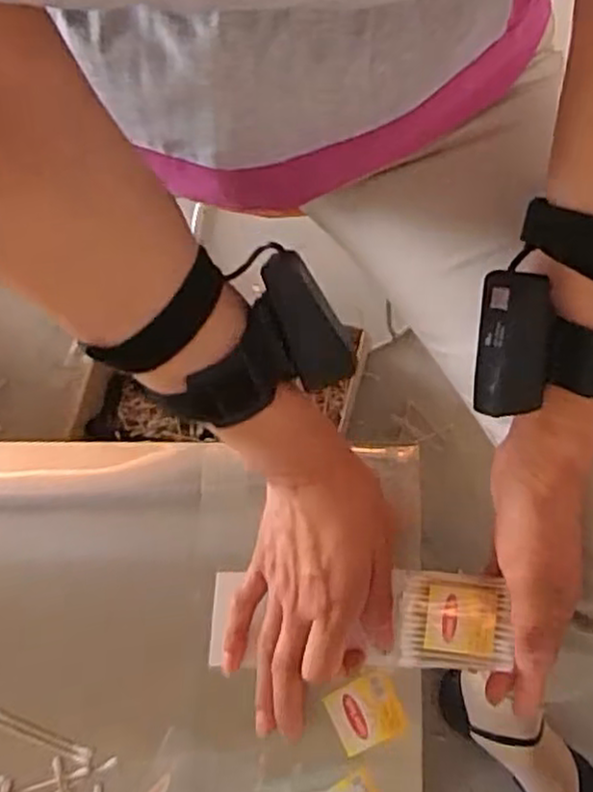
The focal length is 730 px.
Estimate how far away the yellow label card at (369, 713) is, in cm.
45.6
